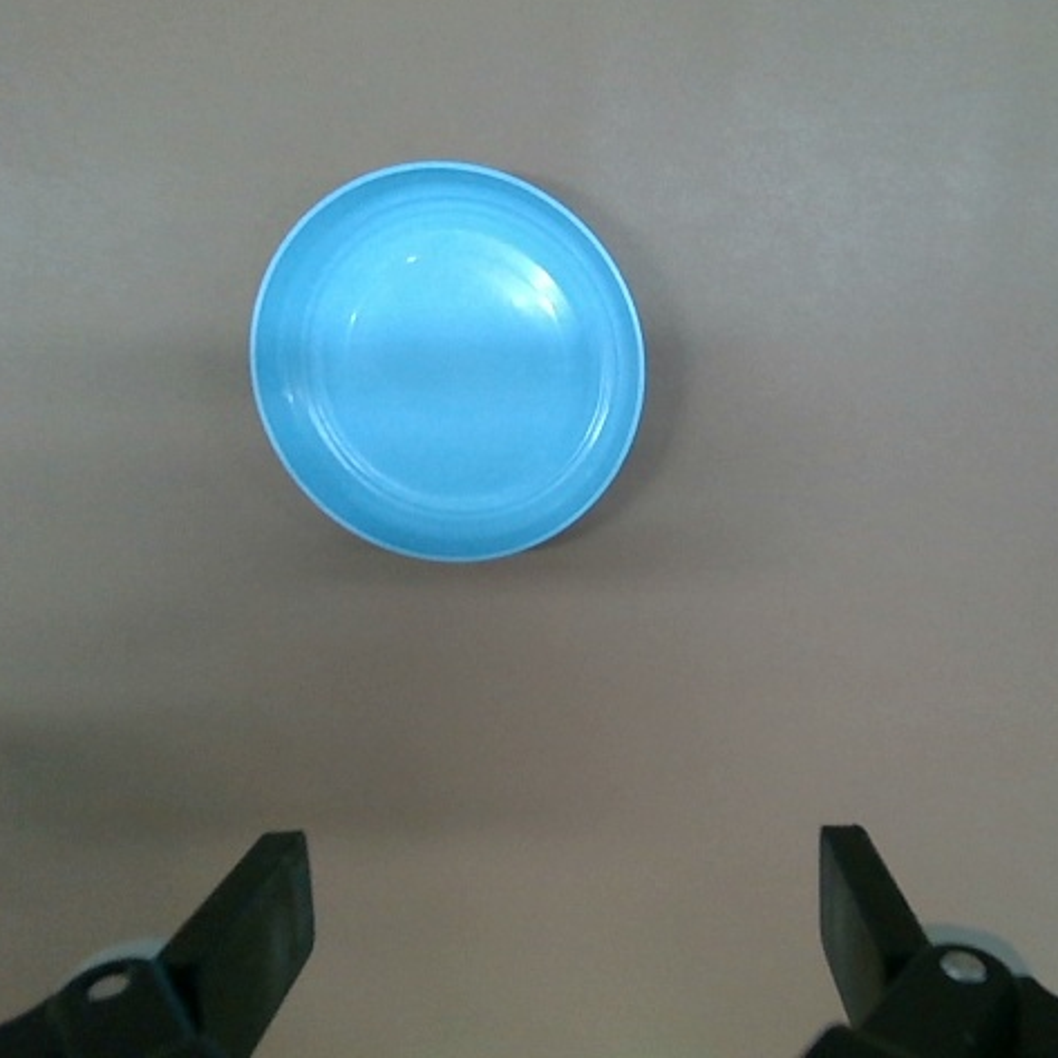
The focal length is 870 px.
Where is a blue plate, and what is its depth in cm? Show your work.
Location: (448, 343)
Opposite edges: (447, 164), (447, 558)
Apparent size = 558 - 164 = 394 px
Physical size: about 19.5 cm
Depth = focal length * physical size / apparent size = 870 * 19.5 / 394 = 43.1 cm
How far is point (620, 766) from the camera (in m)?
0.516
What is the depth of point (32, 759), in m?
0.524
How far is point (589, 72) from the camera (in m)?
0.414
